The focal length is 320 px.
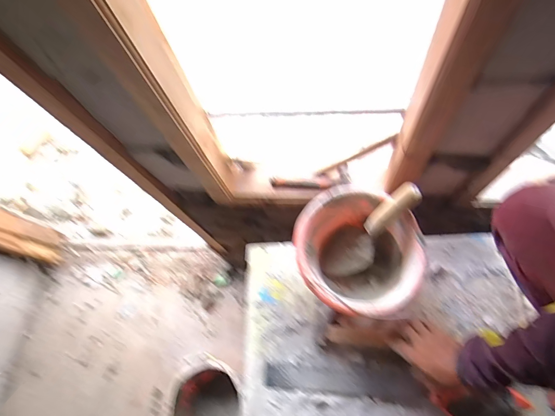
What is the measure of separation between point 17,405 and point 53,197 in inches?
38.72

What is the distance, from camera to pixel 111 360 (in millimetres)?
1521

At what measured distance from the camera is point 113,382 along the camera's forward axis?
58.27 inches

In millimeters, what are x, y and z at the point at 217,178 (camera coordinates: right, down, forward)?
(-136, -70, 773)

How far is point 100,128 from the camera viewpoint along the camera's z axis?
0.656 m

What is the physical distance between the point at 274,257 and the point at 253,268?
0.056m

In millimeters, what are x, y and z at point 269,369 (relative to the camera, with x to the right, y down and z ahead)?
(-13, 339, 675)

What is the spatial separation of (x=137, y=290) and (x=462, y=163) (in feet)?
5.031

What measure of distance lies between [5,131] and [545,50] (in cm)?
263.8

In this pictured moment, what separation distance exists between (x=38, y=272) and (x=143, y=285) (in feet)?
1.681

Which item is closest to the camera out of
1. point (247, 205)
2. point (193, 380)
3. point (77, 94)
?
point (77, 94)

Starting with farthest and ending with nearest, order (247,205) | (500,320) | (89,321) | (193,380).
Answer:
(89,321), (193,380), (247,205), (500,320)

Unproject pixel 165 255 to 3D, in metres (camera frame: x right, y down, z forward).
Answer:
(-0.541, 0.233, 1.655)

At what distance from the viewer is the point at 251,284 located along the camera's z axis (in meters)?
0.760

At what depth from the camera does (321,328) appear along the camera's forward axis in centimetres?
68.8

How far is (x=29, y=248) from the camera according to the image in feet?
5.185

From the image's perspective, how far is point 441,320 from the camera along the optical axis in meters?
0.665

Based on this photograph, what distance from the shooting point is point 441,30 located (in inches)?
17.92

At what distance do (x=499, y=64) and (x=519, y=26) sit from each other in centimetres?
6.0

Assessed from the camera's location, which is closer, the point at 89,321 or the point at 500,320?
the point at 500,320

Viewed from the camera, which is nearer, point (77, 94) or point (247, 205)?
point (77, 94)

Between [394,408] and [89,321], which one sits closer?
[394,408]

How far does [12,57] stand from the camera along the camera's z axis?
1.623 ft
